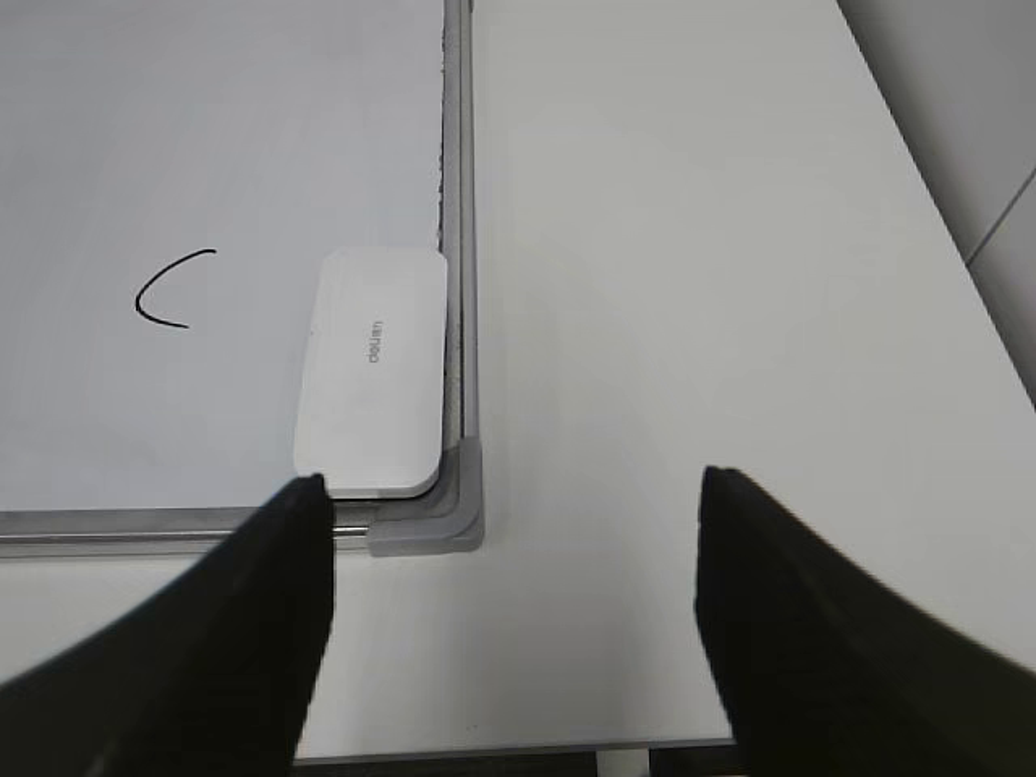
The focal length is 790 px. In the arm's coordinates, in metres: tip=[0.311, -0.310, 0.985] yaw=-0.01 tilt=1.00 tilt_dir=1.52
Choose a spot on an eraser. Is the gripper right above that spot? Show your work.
Eraser: at (374, 369)
Going straight down, the gripper lands at: (478, 734)
Offset right in the picture ≈ -0.047 m
Offset up in the picture ≈ 0.143 m
Picture right, in the arm's axes = (cos(yaw), sin(yaw)) = (cos(-0.01), sin(-0.01)) = (1.000, -0.010)
Picture up, in the arm's axes = (-sin(yaw), cos(yaw)) = (0.010, 1.000)
Move = offset right × picture right + offset up × picture up = -0.047 × (1.000, -0.010) + 0.143 × (0.010, 1.000) = (-0.046, 0.143) m
Goal = tip + move = (0.311, -0.310) + (-0.046, 0.143) = (0.265, -0.167) m
Distance to move = √((-0.046)² + 0.143²) = 0.150 m
Lined up (within 0.02 m)? 0.150 ≥ 0.02, so no
